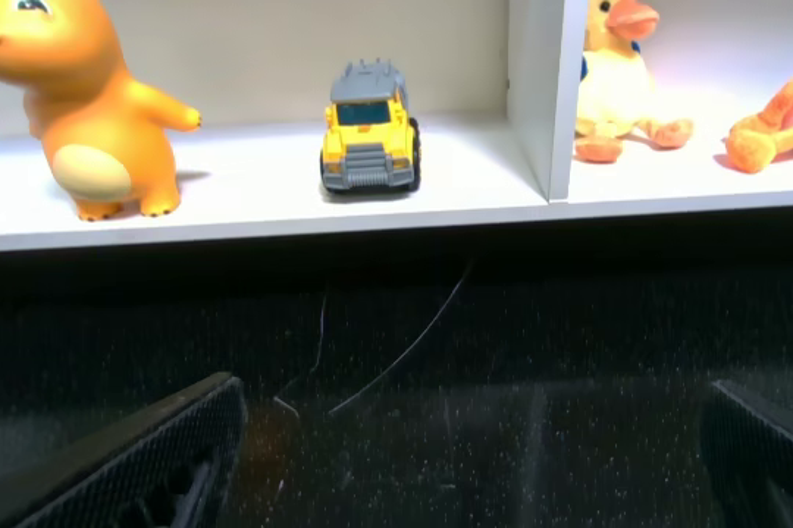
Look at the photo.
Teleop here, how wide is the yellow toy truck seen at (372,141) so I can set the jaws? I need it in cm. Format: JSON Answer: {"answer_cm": 5.7}
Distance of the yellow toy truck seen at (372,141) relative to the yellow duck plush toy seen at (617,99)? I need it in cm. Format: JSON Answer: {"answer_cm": 19.5}
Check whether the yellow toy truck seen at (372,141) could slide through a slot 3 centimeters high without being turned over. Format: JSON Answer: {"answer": false}
